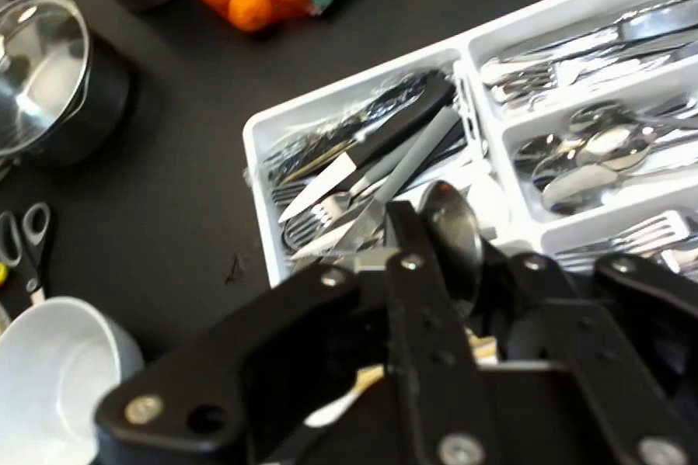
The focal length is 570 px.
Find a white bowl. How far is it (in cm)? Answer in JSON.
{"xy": [67, 352], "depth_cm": 58.8}
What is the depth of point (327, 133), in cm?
53.8
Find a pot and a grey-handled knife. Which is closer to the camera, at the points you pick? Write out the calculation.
Pot: pixel (39, 88), depth ≈ 68.9 cm
Grey-handled knife: pixel (368, 223), depth ≈ 50.7 cm
Compare the depths: 50.7 < 68.9
Answer: grey-handled knife
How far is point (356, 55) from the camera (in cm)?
59.7
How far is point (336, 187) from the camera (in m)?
0.53
